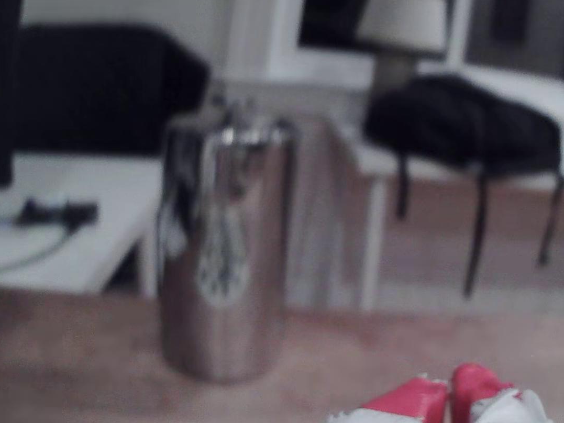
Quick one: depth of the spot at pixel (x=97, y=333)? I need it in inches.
20.4 in
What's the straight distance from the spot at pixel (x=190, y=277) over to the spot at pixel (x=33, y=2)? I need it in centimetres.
156.2 cm
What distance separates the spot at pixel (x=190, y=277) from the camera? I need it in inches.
17.7 in
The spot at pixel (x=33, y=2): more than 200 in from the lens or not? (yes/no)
no
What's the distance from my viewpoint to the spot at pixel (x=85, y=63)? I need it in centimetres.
122.5 cm
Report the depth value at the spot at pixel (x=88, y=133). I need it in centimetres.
124.1 cm
